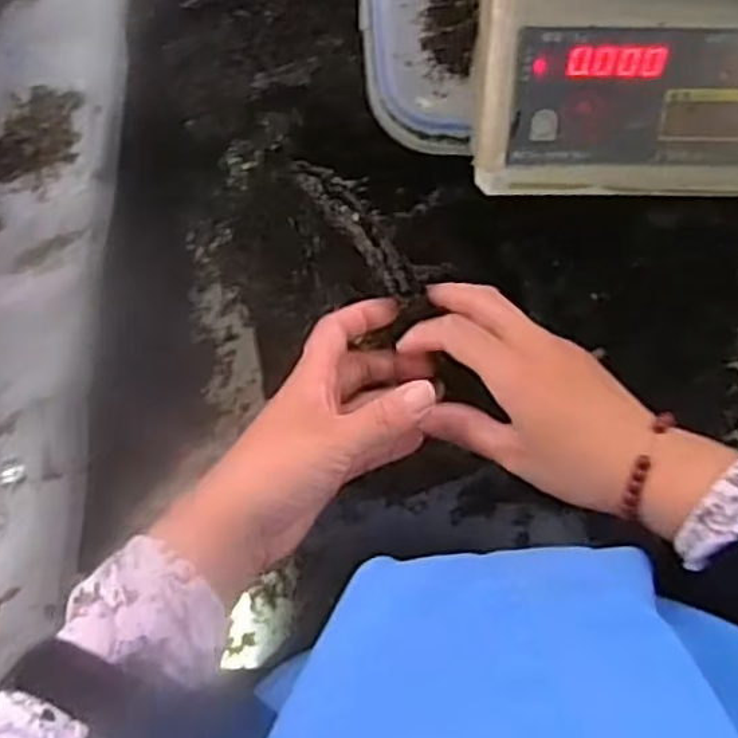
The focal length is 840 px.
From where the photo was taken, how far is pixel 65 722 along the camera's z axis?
0.345m

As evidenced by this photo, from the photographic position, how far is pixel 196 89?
2.007 feet

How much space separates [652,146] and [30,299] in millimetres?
365

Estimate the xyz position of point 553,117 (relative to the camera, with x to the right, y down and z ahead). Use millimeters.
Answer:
(102, -139, 440)

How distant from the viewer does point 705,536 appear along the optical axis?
367mm

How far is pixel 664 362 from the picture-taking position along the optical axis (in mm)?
667

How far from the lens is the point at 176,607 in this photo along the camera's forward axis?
14.63 inches

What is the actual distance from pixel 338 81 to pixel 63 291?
26.8cm

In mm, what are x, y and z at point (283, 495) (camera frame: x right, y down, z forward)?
(-37, 52, 395)

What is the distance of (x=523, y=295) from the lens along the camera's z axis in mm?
647

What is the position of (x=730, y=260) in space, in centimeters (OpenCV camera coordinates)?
(29.4, -9.0, 66.7)

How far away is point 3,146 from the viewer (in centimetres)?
47.8

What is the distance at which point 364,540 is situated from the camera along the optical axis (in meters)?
0.687

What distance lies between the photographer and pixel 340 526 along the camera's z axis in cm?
68.2

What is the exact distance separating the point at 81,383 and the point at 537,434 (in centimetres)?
27.6
